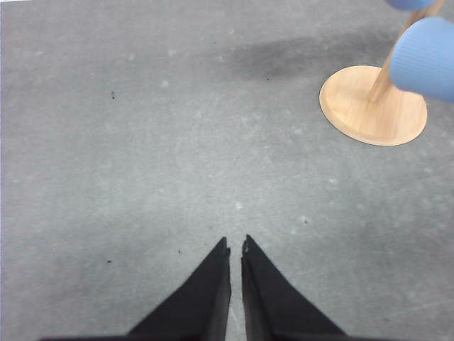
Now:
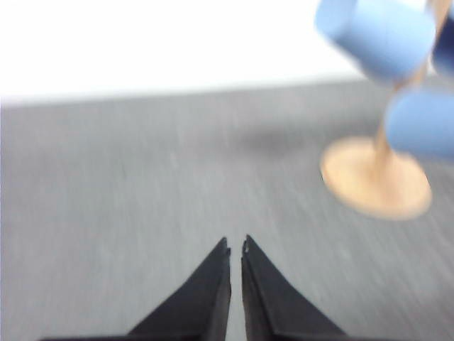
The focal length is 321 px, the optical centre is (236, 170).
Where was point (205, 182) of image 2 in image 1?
[199, 107]
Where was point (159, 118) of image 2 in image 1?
[146, 29]
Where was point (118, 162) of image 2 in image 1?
[107, 84]
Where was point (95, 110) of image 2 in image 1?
[74, 18]
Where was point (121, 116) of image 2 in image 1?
[104, 25]
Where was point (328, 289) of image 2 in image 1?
[315, 217]
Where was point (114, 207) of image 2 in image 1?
[109, 136]
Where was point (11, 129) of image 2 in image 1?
out of view
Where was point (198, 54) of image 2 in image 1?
out of view
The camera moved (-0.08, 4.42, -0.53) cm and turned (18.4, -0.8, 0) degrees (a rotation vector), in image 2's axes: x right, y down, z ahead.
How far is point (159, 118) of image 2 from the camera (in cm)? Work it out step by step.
In image 1: (146, 29)
Lens distortion: small
With the camera's turn undone = (146, 29) rotated by (-18.4, 0.8, 0) degrees = (158, 140)
Disparity in y = 140 - 118 = 22 px
Pixels from centre = 140 - 170 = -30 px
Depth = (focal length × move down - pixels from centre × move ahead) / disparity = (321 × 4.42 - (-30) × (-0.53)) / 22 = (1418.82 - 15.9) / 22 = 1402.92 / 22 = 63.8 cm
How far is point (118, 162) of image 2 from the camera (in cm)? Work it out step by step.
In image 1: (107, 84)
Lens distortion: small
With the camera's turn undone = (107, 84) rotated by (-18.4, 0.8, 0) degrees = (116, 189)
Disparity in y = 189 - 162 = 27 px
Pixels from centre = 189 - 170 = 19 px
Depth = (focal length × move down - pixels from centre × move ahead) / disparity = (321 × 4.42 - 19 × (-0.53)) / 27 = (1418.82 - (-10.07)) / 27 = 1428.89 / 27 = 52.9 cm
